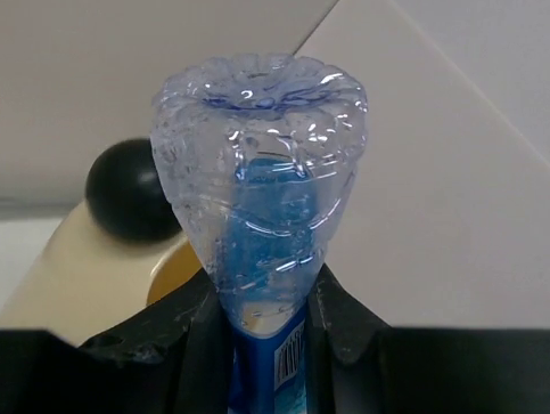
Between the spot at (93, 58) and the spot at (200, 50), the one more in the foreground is the spot at (93, 58).
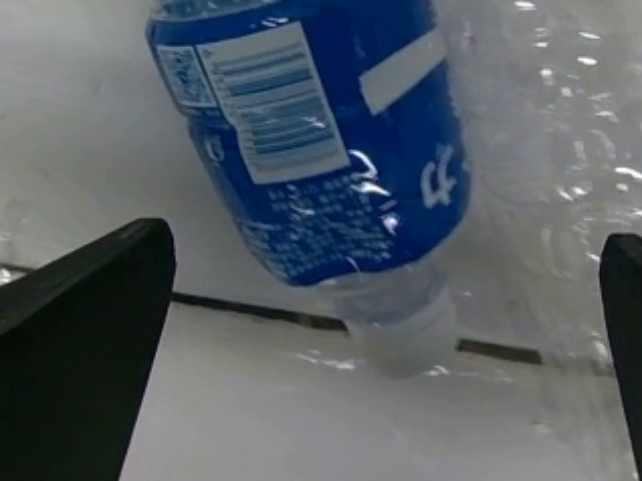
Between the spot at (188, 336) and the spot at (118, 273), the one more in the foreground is the spot at (118, 273).
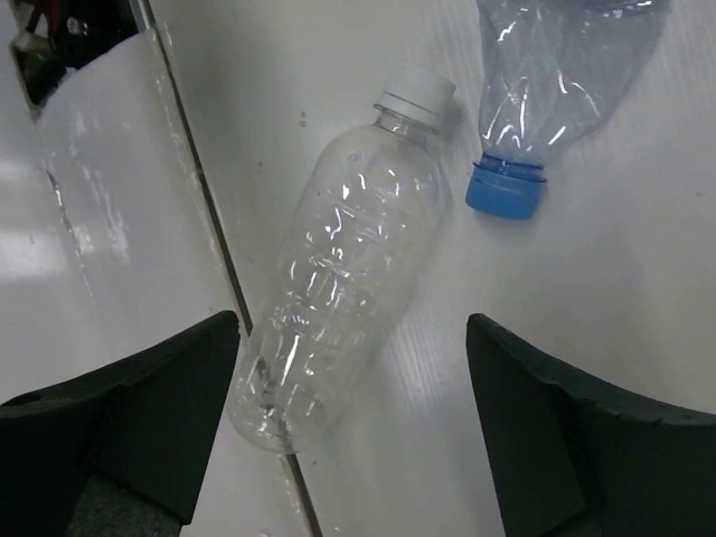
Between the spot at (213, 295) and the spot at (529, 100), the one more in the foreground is the spot at (529, 100).
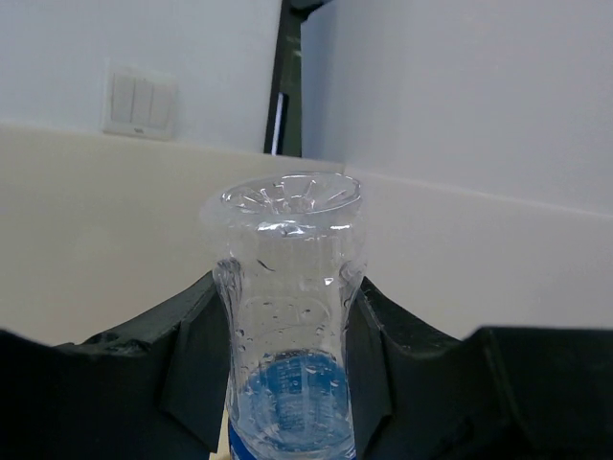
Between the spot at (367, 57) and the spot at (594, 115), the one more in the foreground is the spot at (594, 115).
